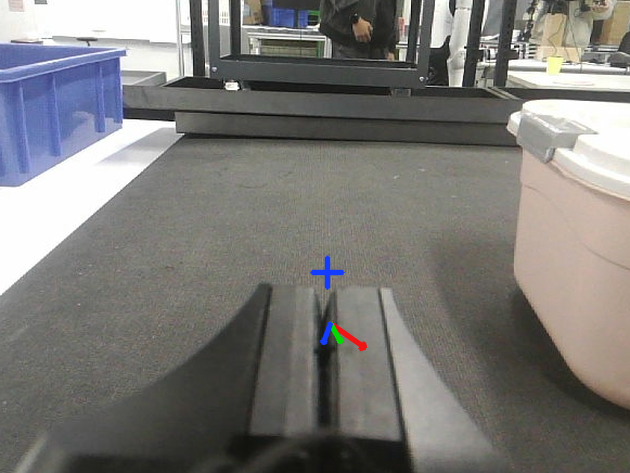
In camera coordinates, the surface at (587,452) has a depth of 30.0 centimetres.
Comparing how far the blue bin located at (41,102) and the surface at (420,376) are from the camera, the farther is the blue bin located at (41,102).
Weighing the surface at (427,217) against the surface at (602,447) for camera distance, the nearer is the surface at (602,447).
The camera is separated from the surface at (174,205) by 66.7 centimetres.
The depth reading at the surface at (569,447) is 30.4 centimetres.
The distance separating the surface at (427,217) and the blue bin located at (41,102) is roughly 57.9 centimetres.
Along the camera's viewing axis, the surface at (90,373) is 35.3 centimetres out.
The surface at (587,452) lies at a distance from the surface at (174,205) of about 51.4 centimetres.
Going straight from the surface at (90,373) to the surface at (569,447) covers 29.0 centimetres.
